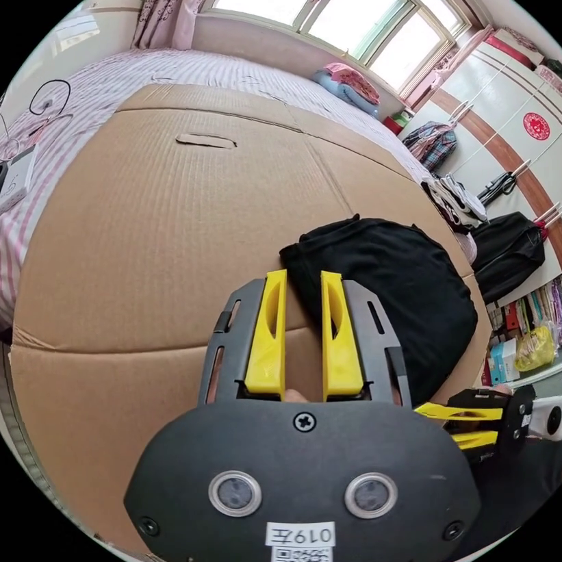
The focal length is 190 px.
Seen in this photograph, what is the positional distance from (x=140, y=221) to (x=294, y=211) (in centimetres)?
24.8

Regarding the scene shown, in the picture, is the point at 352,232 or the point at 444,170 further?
the point at 444,170

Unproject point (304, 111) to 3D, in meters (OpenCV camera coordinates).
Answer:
(0.093, -0.773, 0.674)

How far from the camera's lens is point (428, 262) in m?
0.434

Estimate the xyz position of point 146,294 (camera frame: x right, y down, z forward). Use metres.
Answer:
(-0.153, 0.017, 0.190)

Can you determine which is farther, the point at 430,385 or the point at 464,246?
the point at 464,246

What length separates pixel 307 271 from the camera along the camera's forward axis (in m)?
0.255

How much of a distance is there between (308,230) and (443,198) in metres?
1.164

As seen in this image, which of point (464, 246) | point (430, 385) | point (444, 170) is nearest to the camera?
point (430, 385)

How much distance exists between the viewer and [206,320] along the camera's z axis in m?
0.205

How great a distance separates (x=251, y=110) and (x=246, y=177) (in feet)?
1.354

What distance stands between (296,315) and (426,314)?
0.299 m

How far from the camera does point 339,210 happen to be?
0.388m

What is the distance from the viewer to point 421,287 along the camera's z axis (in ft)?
1.207

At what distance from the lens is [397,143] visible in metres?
1.411

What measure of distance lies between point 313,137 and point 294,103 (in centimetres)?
57.3

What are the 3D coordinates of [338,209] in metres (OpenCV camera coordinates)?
(0.124, -0.156, 0.390)

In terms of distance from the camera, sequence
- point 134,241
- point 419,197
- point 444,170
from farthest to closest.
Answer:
point 444,170 > point 419,197 > point 134,241

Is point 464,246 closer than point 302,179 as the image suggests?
No

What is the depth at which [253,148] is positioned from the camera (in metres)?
0.385

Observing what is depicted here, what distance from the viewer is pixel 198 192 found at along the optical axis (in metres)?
0.276

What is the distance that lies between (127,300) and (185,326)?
0.075 m

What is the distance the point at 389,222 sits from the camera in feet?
1.383
